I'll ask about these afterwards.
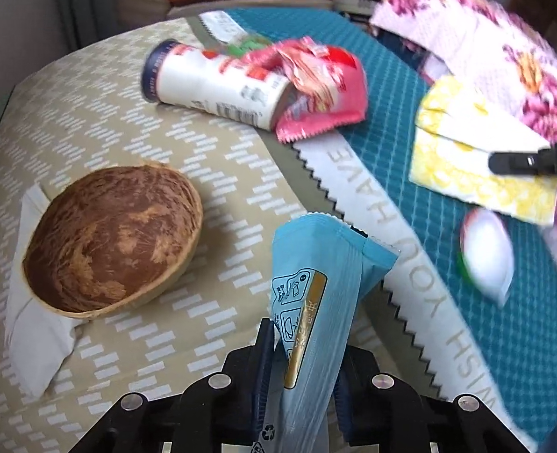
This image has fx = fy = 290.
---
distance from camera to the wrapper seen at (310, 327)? Approx. 0.091 meters.
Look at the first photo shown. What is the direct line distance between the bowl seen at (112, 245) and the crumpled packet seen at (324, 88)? Approx. 0.168 meters.
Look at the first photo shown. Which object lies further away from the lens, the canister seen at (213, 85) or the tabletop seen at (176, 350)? The canister.
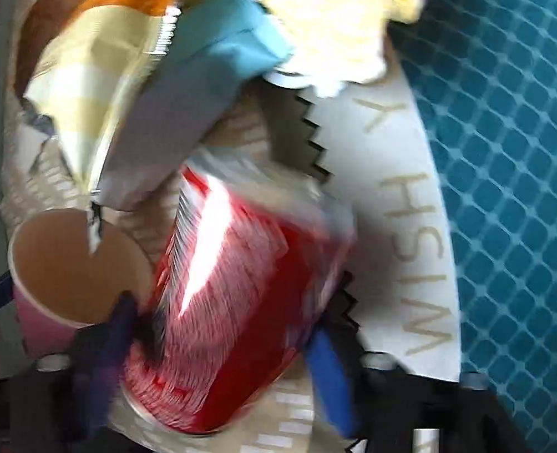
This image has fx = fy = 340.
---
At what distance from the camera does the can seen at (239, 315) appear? Approx. 0.084 meters.
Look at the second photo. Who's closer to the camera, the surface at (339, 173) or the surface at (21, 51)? The surface at (339, 173).
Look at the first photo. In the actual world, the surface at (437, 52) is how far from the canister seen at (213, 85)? Approx. 0.642 meters.
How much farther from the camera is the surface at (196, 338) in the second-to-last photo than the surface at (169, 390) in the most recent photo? 0.043 meters.
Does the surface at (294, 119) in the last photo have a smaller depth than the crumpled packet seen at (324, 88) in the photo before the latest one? Yes.
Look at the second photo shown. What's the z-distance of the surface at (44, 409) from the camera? Approx. 0.050 meters.
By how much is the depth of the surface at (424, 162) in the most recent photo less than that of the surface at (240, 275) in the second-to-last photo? 0.043 meters.
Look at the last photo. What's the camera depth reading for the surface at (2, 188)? Approx. 0.243 meters.
